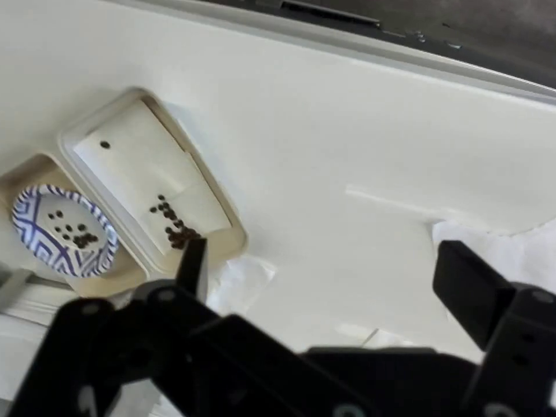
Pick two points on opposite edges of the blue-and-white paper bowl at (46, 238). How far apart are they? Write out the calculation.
Real size ≈ 14.5 cm
Edge pixels: (16, 197), (112, 262)
Size in pixels = √((112 - 16)² + (262 - 197)²) = 116 px
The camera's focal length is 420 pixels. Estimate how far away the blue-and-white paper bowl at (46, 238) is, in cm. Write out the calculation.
Depth = focal length · real size / size in pixels = 420 · 14.5 / 116 = 52.5 cm
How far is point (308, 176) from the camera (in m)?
0.514
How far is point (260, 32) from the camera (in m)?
0.446
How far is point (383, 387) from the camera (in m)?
0.085
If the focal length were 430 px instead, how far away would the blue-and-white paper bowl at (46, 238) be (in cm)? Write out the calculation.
Depth = focal length · real size / size in pixels = 430 · 14.5 / 116 = 53.8 cm
